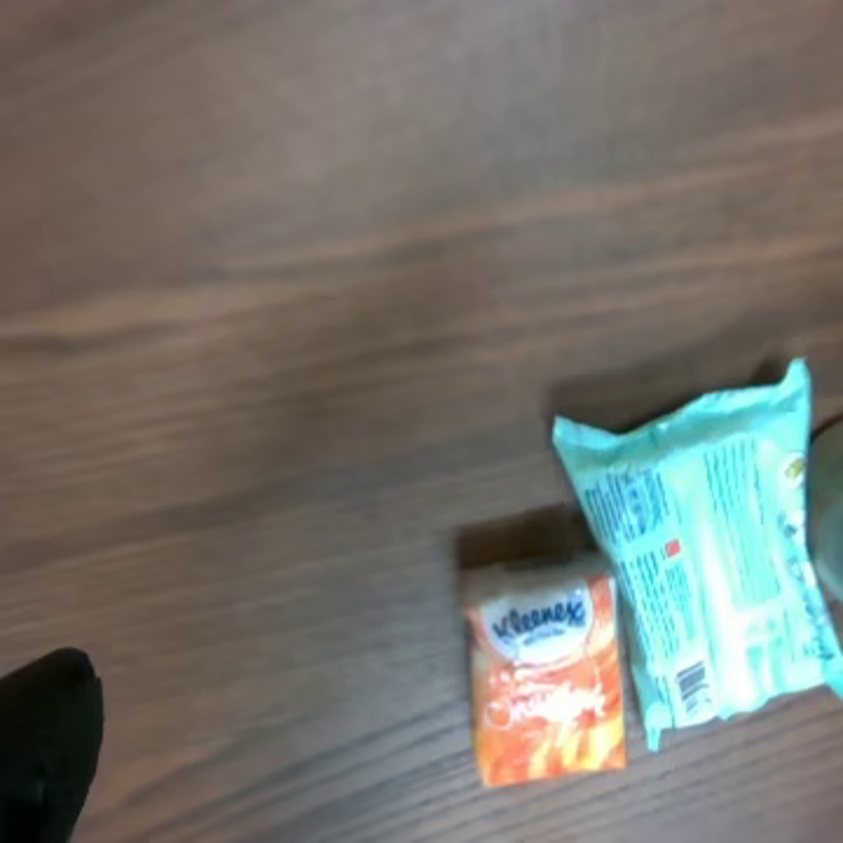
A person facing toward the camera: which side of the mint-green wipes packet at x=687, y=483 is the red snack packet at x=542, y=612 on for them, right or left?
(A) left (B) right
B
If the red snack packet at x=542, y=612 were moved to the other side of the mint-green wipes packet at x=687, y=483, which way would it travel in the picture, right or left?
(A) left (B) right
B
Tearing strips off a print of this image starting at its bottom, which of the red snack packet at x=542, y=612 or the mint-green wipes packet at x=687, y=483 is torn away first?
(A) the mint-green wipes packet (B) the red snack packet
B
